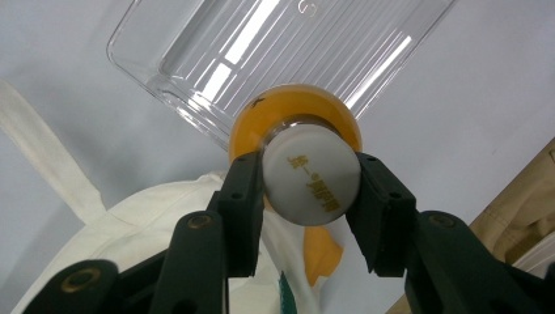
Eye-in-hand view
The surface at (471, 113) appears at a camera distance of 26.9 centimetres.
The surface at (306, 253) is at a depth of 21.9 centimetres.
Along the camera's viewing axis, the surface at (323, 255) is 23.2 centimetres out.
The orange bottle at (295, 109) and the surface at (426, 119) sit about 20.1 centimetres from each other.
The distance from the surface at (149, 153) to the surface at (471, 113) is 30.8 centimetres.
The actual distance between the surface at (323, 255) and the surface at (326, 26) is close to 19.6 centimetres.
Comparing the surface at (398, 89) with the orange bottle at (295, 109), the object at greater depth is the surface at (398, 89).
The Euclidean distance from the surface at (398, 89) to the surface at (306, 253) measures 16.8 centimetres.
